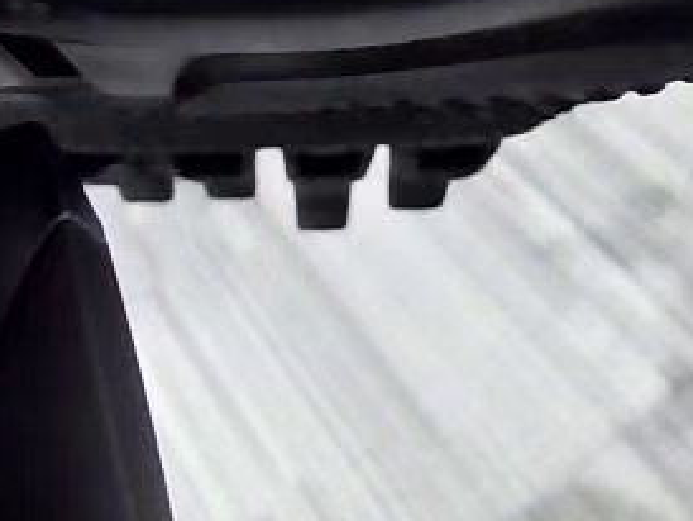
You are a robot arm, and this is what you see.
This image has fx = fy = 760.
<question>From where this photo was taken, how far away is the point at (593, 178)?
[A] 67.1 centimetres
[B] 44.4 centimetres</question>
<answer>[A] 67.1 centimetres</answer>
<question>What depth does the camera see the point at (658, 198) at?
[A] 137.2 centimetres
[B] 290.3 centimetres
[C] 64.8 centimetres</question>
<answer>[C] 64.8 centimetres</answer>
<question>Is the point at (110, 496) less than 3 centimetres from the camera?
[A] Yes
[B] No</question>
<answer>[B] No</answer>
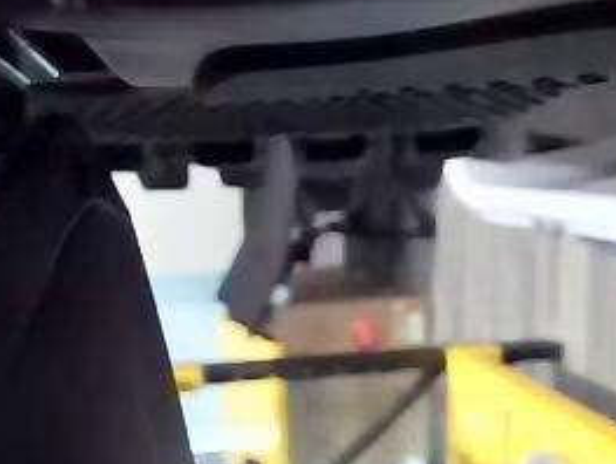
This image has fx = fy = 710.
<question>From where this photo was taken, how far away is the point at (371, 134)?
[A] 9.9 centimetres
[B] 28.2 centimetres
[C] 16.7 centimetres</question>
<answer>[A] 9.9 centimetres</answer>
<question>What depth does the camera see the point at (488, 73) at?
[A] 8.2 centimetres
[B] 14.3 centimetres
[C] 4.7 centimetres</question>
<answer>[A] 8.2 centimetres</answer>
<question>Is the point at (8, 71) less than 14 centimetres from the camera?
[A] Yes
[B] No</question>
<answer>[A] Yes</answer>
